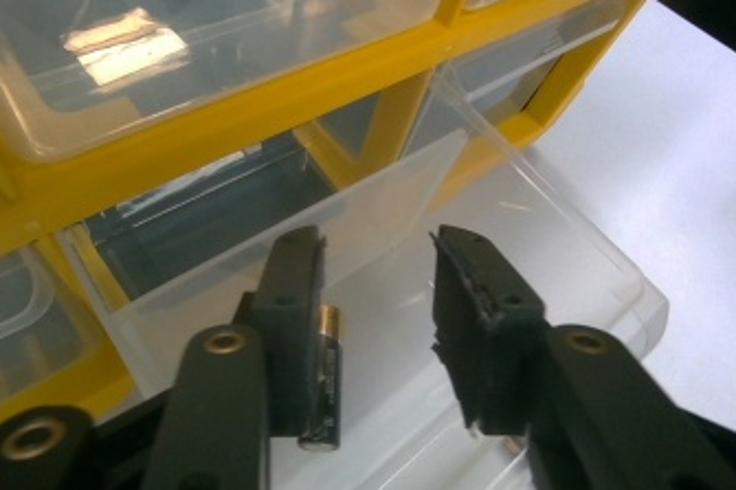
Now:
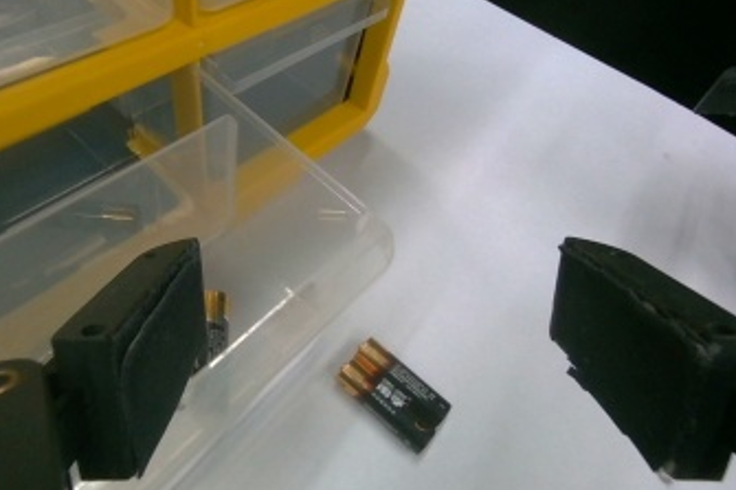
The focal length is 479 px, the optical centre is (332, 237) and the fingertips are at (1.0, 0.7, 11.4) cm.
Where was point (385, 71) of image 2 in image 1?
[579, 87]
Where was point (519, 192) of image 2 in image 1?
[700, 241]
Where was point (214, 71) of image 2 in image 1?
[452, 78]
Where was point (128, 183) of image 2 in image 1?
[347, 201]
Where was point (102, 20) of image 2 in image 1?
[349, 10]
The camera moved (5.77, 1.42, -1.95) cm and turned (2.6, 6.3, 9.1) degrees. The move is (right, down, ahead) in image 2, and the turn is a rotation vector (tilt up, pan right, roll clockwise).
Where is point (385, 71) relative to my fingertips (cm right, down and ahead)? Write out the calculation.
Same point in image 1: (579, 87)
Lens distortion: small
Corrected for the turn = (579, 87) rotated by (-2.6, -6.3, -9.1) degrees = (490, 86)
Disparity in x = 490 - 385 = 105 px
Pixels from centre = 490 - 332 = 158 px
Depth = (focal length * move right - pixels from centre * move ahead) / disparity = (479 * 5.77 - 158 * (-1.95)) / 105 = (2763.83 - (-308.1)) / 105 = 3071.93 / 105 = 29.3 cm
Right of the camera = (x - centre x) * depth / focal length = (385 - 332) * 29.3 / 479 = 3.2 cm
Down from the camera = (y - centre y) * depth / focal length = (71 - 237) * 29.3 / 479 = -10.2 cm
Offset = (right, down, depth) - fingertips = (3.2, -10.2, 29.3) - (1.0, 0.7, 11.4) = (2.2, -10.9, 17.9) cm
Between the fingers? no
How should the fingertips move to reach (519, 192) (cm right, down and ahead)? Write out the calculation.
Same point in image 1: (700, 241)
Lens distortion: small
Corrected for the turn = (700, 241) rotated by (-2.6, -6.3, -9.1) degrees = (620, 212)
Disparity in x = 620 - 519 = 101 px
Pixels from centre = 620 - 332 = 288 px
Depth = (focal length * move right - pixels from centre * move ahead) / disparity = (479 * 5.77 - 288 * (-1.95)) / 101 = (2763.83 - (-561.6)) / 101 = 3325.43 / 101 = 32.9 cm
Right of the camera: about 13.0 cm
Down from the camera: about -3.1 cm
Offset = (right, down, depth) - fingertips = (13.0, -3.1, 32.9) - (1.0, 0.7, 11.4) = (12.0, -3.8, 21.5) cm
Between the fingers? no
